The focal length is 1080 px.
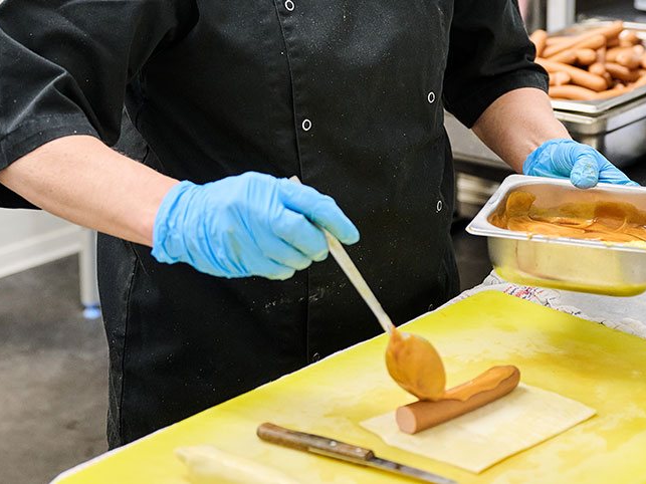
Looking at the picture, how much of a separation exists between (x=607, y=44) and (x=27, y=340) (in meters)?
2.04

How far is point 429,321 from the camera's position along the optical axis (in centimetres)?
148

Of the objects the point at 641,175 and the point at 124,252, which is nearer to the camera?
the point at 124,252

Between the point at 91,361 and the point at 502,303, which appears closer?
the point at 502,303

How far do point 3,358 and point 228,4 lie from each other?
7.63ft

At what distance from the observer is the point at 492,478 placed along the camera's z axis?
1.12m

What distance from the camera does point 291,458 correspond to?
1.15 metres

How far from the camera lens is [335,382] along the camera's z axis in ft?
4.33

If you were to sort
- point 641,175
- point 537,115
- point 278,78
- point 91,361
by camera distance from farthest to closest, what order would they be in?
1. point 91,361
2. point 641,175
3. point 537,115
4. point 278,78

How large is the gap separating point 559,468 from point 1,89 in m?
0.77

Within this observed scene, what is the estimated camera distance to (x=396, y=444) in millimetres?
1179

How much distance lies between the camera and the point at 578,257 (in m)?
1.33

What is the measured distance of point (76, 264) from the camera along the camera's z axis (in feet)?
13.7

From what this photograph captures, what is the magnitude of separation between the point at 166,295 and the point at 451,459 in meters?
0.51

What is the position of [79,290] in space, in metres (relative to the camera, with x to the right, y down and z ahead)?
(-0.88, 0.18, 3.93)

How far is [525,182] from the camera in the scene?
58.9 inches

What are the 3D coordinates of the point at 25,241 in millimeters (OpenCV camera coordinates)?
(-1130, -2, 4100)

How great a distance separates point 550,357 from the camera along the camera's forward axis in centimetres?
138

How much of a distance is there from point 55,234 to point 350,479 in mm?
3267

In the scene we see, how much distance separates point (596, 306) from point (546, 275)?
0.24 meters

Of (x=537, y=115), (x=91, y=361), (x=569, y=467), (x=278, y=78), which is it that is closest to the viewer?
(x=569, y=467)

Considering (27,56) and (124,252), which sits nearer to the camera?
(27,56)

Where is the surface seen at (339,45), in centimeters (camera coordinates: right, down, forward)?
(2, -26, 142)
